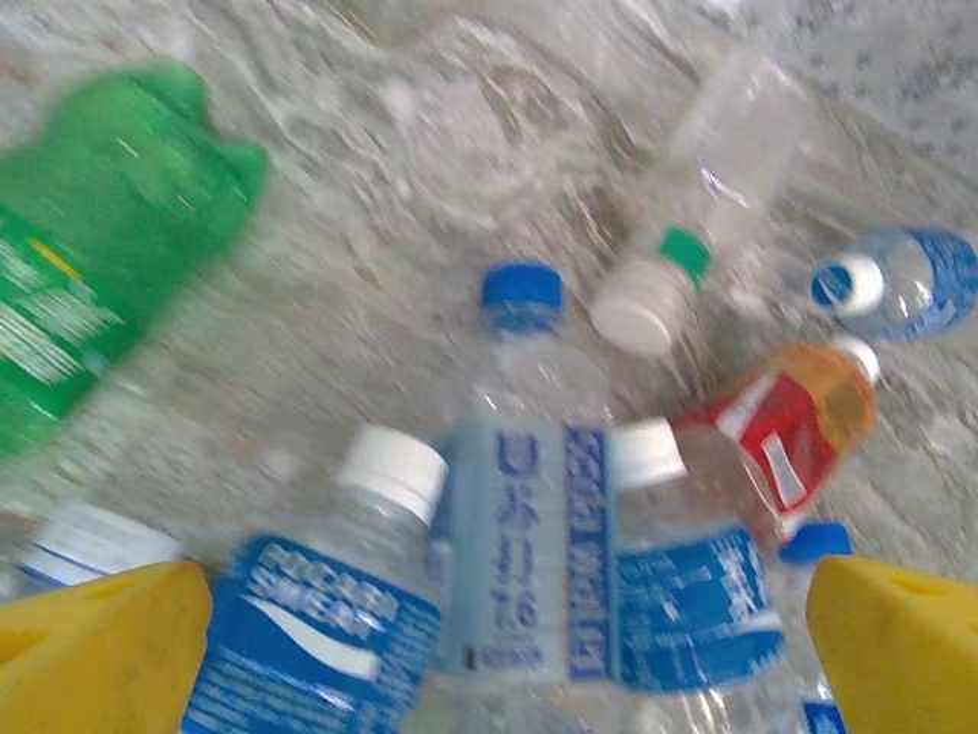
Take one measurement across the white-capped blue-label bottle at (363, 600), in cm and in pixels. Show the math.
Actual size: about 5.7 cm
Edge pixels: (230, 567), (439, 619)
Apparent size = sqrt((439 - 230)^2 + (619 - 567)^2) = 215 px
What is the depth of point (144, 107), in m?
0.166
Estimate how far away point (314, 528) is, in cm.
16.1
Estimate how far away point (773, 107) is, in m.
0.289
